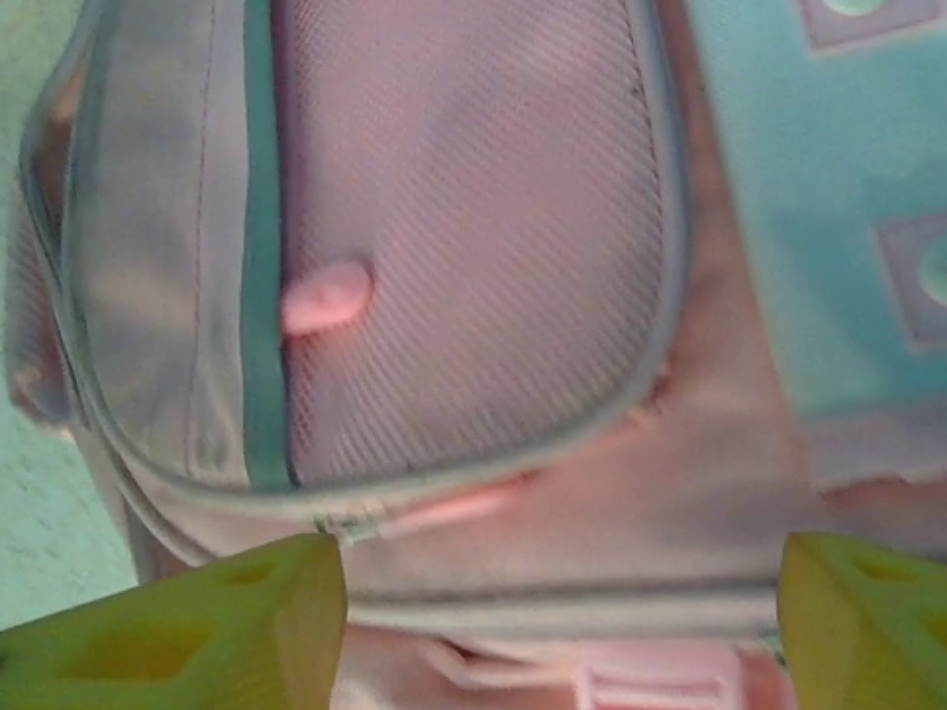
measured fingertip distance to the bag at (467, 144) ... 10.2 cm
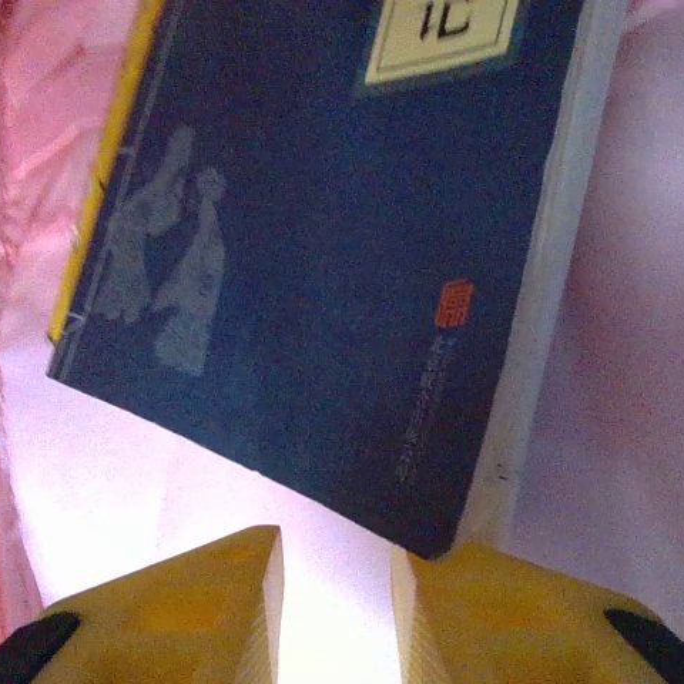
measured fingertip distance to the dark blue book at (327, 242) ... 5.3 cm
